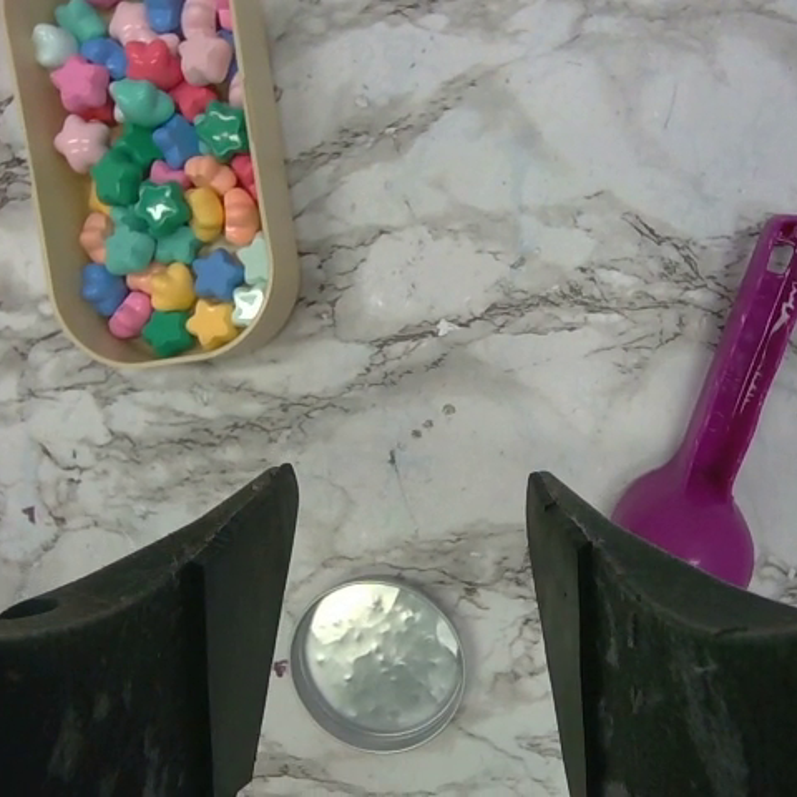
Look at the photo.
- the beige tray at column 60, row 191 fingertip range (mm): 236
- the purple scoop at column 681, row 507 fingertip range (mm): 159
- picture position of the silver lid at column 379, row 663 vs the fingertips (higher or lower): lower
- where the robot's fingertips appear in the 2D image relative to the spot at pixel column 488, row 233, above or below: below
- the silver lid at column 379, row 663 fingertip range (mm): 201
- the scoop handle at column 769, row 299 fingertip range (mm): 186
